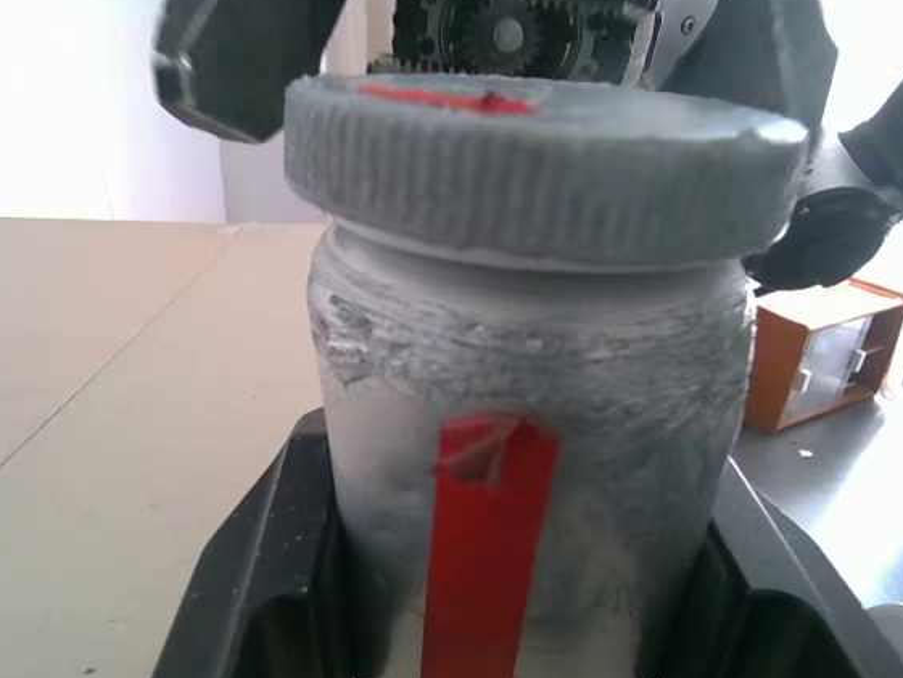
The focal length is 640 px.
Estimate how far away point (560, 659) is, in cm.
6.4
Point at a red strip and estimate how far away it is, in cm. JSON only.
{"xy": [461, 664], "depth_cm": 6.5}
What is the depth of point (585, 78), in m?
0.134
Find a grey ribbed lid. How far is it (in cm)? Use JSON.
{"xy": [614, 177], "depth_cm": 5.1}
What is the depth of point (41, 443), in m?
0.350
